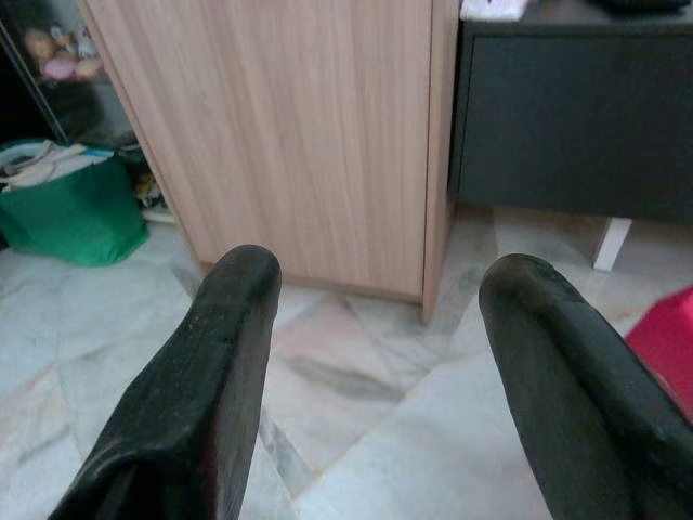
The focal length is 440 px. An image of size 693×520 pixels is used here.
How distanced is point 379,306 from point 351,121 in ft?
1.49

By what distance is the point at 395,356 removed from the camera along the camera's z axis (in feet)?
2.91

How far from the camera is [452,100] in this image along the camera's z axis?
760 millimetres

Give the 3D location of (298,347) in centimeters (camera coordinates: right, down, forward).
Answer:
(-10.8, 18.8, 92.4)

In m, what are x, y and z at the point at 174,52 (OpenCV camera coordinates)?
(-0.271, -0.319, 0.672)

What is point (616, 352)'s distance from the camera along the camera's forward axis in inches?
2.57

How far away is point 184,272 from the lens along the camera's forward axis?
112.9 cm

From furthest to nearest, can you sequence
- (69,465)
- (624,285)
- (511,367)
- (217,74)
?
1. (624,285)
2. (69,465)
3. (217,74)
4. (511,367)

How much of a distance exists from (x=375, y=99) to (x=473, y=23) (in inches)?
8.30

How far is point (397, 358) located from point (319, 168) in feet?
1.34

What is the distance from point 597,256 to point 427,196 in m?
0.52

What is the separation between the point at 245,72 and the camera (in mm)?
660

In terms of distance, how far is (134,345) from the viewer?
3.161 ft

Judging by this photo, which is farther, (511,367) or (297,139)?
(297,139)

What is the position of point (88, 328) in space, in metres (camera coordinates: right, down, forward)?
(-0.610, 0.165, 1.011)

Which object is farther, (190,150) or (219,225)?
(219,225)

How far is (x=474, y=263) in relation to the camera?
106.1 cm

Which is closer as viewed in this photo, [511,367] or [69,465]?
[511,367]

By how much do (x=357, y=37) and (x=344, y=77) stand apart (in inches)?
2.34

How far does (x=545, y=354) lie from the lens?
75 mm

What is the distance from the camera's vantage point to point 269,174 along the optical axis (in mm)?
789

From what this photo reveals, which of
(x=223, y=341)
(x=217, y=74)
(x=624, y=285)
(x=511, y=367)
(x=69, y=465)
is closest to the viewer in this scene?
(x=223, y=341)

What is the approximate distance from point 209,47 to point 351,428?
67.1 centimetres
